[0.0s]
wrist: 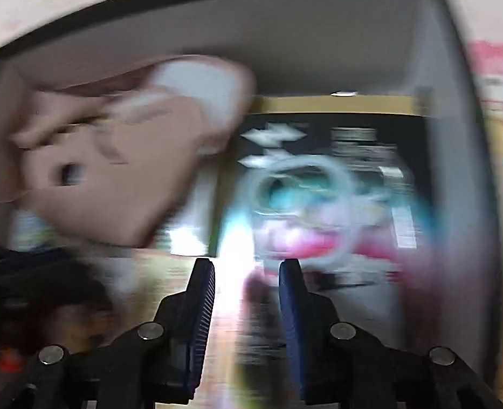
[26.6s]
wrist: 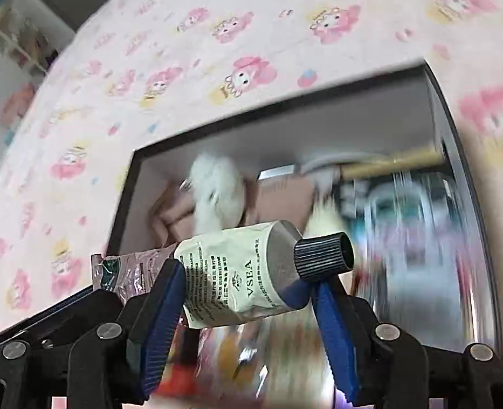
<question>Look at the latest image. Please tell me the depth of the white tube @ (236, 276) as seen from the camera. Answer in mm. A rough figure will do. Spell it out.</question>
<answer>one hundred fourteen millimetres</answer>
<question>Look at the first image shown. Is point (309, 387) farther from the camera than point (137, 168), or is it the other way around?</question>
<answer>point (137, 168)</answer>
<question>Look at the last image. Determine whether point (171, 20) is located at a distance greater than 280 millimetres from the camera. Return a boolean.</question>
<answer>true</answer>
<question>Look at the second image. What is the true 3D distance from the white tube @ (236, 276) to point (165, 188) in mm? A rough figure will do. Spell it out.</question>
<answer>two hundred seventy millimetres</answer>
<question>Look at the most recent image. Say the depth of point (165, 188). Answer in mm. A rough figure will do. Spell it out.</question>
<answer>three hundred sixty-four millimetres</answer>
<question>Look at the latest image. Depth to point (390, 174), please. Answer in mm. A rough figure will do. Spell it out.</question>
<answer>two hundred forty-eight millimetres</answer>
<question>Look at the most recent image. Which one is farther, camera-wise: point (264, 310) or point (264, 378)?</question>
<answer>point (264, 378)</answer>
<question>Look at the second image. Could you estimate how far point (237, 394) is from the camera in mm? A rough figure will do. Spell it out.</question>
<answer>two hundred twenty-six millimetres</answer>
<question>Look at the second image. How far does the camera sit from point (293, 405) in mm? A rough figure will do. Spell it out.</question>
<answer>two hundred two millimetres</answer>
